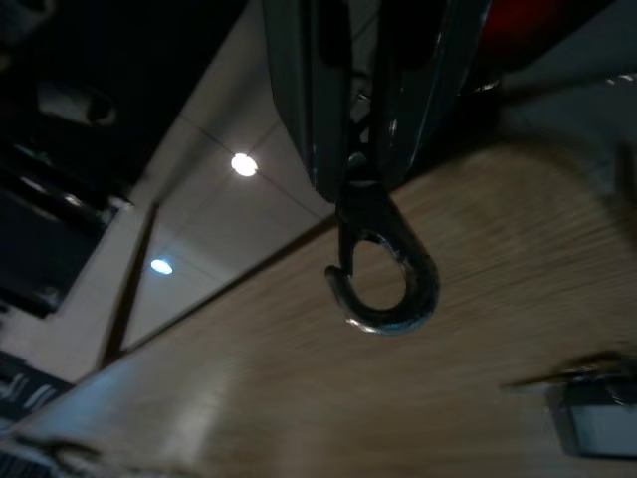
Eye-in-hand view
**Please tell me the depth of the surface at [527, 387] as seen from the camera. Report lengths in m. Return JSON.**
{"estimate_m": 0.202}

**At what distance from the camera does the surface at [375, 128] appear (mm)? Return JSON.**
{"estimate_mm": 84}

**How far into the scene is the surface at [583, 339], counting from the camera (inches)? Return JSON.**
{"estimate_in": 6.3}

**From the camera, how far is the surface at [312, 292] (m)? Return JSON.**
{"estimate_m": 0.166}

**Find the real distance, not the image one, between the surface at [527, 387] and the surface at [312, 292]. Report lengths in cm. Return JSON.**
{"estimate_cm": 12.4}

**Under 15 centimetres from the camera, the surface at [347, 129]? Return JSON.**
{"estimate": true}

